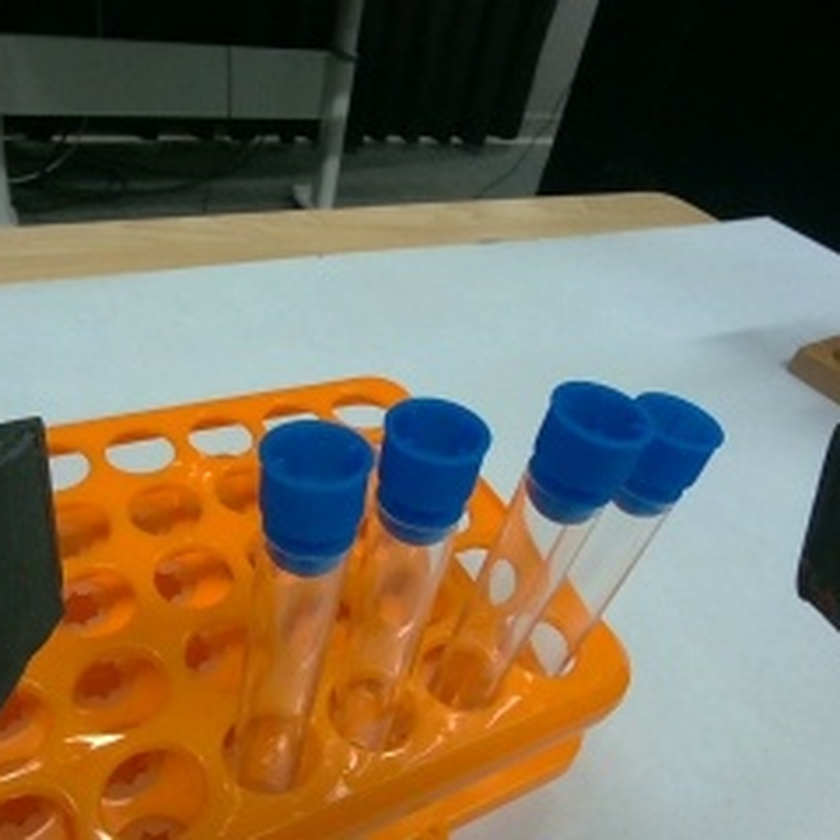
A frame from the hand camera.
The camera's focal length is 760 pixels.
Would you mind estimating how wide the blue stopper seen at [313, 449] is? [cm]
1.4 cm or so.
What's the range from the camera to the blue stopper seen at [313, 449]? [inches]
The depth is 4.3 in.
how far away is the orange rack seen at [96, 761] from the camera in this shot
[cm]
Approximately 13.8 cm.
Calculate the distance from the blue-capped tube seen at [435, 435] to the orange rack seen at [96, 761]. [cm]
Somewhere around 8.7 cm.
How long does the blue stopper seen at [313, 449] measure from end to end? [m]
Best guess, 0.022 m.
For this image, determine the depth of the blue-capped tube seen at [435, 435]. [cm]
Its depth is about 11.9 cm.
